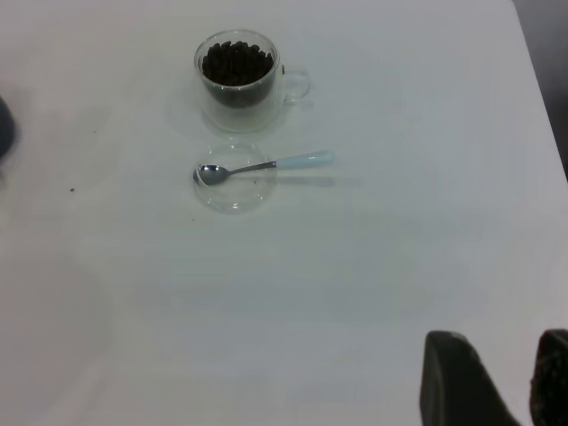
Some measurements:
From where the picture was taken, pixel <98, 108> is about 616 mm away.
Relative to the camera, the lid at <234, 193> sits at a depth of 556 mm.
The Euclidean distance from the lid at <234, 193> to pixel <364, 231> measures 136 mm.
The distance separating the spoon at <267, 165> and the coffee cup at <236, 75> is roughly 96 mm.
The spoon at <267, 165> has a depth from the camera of 573 mm.
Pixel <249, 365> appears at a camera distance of 464 mm.
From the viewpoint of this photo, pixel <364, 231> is 530 mm away.
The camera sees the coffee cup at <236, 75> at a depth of 560 mm.
